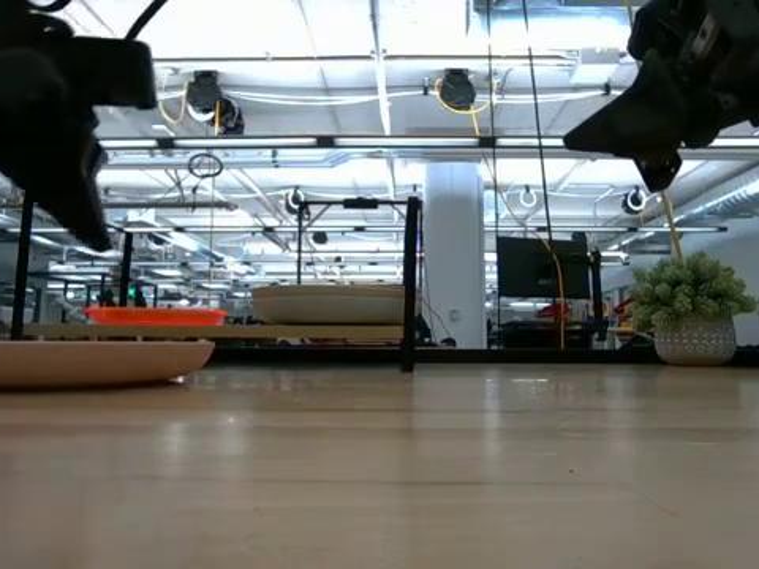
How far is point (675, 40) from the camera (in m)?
0.373
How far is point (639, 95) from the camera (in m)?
0.363
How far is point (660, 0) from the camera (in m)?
0.370
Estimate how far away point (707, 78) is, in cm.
34.3
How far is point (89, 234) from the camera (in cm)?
33.4
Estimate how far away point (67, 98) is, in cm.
31.0
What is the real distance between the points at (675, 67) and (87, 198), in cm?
39.2
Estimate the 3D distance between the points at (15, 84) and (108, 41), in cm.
9.7
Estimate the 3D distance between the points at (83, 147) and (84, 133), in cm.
0.9
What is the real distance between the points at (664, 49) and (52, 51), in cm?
39.9
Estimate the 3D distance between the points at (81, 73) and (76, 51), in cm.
1.3
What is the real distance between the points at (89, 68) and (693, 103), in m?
0.389
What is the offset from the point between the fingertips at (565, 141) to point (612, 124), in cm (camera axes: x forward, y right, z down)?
-1.7, 2.8, -0.7
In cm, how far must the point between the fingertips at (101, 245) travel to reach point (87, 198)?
3.5
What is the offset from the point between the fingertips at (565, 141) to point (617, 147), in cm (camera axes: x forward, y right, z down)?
-0.6, 3.6, 0.6
